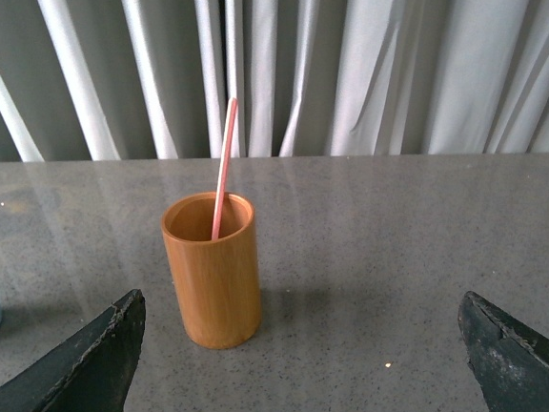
- Range to the spot at pixel <506, 59>?
- Roughly 60.0 centimeters from the viewpoint.
- Estimate the distance between the camera and the spot at pixel <359, 131>.
- 68.2 centimeters, roughly.
- whats closer to the camera the spot at pixel <390, 340> or the spot at pixel <391, 90>
- Going with the spot at pixel <390, 340>.
- How far away from the viewer does the spot at pixel <355, 324> sit?
- About 38.3 centimeters.
- Tell me the distance from the camera to the spot at pixel <454, 274>.
- That's 44.4 centimeters.
- What is the depth value of the spot at pixel <12, 244>?
- That's 50.5 centimeters.
